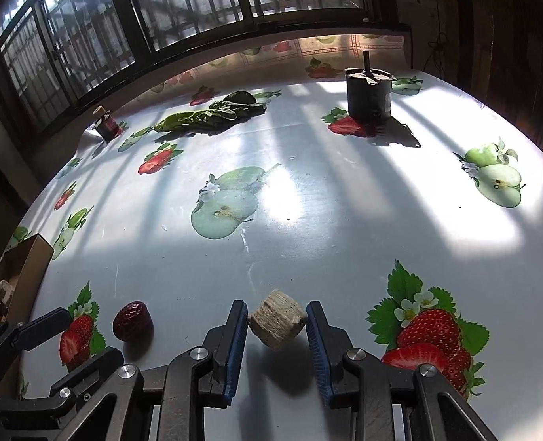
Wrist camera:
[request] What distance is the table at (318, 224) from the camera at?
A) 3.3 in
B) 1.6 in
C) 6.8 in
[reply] C
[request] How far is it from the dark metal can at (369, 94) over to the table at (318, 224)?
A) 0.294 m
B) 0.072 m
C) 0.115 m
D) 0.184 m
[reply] D
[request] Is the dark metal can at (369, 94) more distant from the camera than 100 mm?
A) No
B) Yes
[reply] B
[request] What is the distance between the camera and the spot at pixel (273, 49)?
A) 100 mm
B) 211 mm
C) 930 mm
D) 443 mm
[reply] D
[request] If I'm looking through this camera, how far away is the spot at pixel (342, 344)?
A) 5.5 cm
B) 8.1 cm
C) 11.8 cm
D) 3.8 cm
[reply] B
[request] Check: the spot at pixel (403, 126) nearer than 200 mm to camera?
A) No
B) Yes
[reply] A
